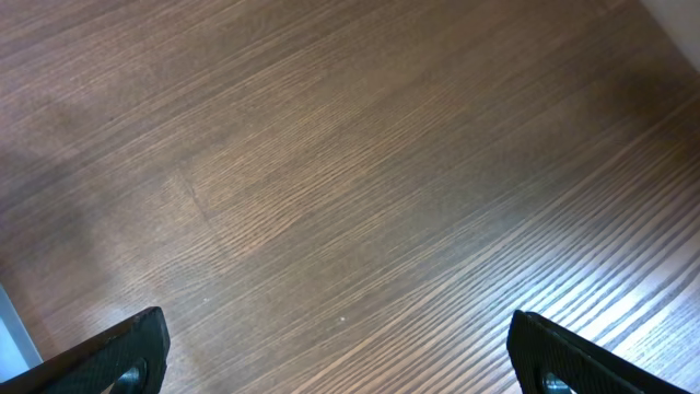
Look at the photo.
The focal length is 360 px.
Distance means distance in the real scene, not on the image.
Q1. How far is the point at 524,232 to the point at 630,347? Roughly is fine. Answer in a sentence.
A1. Between the point at 524,232 and the point at 630,347, the distance is 14 cm.

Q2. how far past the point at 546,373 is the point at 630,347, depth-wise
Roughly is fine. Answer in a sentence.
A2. The point at 630,347 is farther from the camera than the point at 546,373 by 24 cm.

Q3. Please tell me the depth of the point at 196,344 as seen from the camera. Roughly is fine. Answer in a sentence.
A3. From where the picture was taken, the point at 196,344 is about 30 cm away.

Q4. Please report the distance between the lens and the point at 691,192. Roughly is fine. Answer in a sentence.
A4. Seen from the camera, the point at 691,192 lies at a depth of 35 cm.

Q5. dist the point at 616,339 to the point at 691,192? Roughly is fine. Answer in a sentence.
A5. Taking depth into account, the point at 616,339 and the point at 691,192 are 17 cm apart.

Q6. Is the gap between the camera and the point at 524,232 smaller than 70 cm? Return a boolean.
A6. true

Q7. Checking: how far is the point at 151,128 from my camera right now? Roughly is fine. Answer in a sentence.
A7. The distance from the camera to the point at 151,128 comes out to 32 cm.

